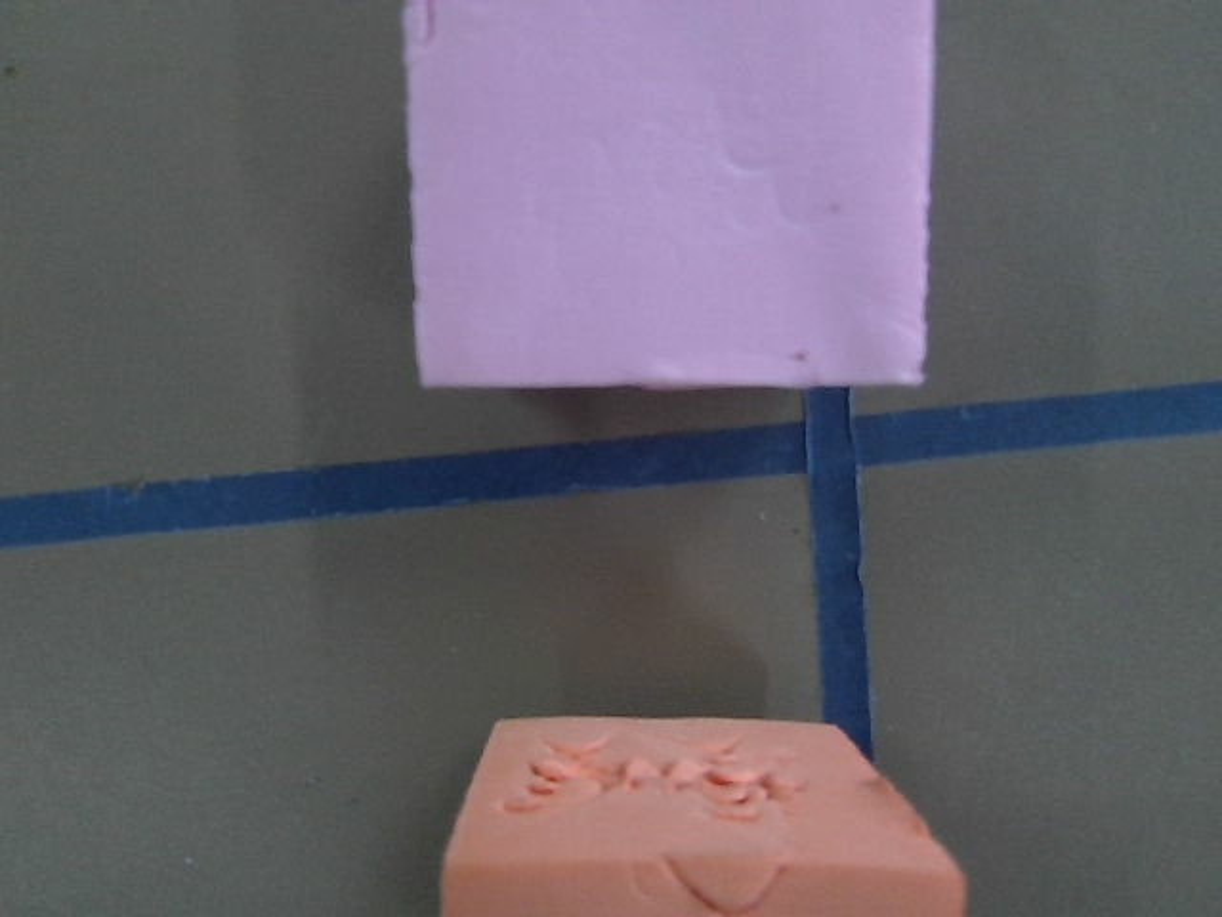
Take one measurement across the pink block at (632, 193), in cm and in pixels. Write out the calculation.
Real size ~ 6.1 cm
Opposite edges: (413, 193), (927, 193)
Size in pixels = 927 - 413 = 514 px
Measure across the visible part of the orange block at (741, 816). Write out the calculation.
Real size ~ 6.2 cm
Opposite edges: (459, 816), (919, 816)
Size in pixels = 919 - 459 = 460 px
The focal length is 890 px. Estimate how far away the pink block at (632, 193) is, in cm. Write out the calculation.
Distance from the camera = focal length * real size / size in pixels = 890 * 6.1 / 514 = 10.6 cm
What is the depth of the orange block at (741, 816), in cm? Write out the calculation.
Distance from the camera = focal length * real size / size in pixels = 890 * 6.2 / 460 = 12.0 cm
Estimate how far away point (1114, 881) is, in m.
0.182
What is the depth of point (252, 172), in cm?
16.1
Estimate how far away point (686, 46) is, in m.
0.103
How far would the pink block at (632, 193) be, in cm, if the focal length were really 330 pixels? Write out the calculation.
Distance from the camera = focal length * real size / size in pixels = 330 * 6.1 / 514 = 3.9 cm
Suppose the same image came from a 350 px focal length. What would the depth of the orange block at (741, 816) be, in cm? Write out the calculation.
Distance from the camera = focal length * real size / size in pixels = 350 * 6.2 / 460 = 4.7 cm
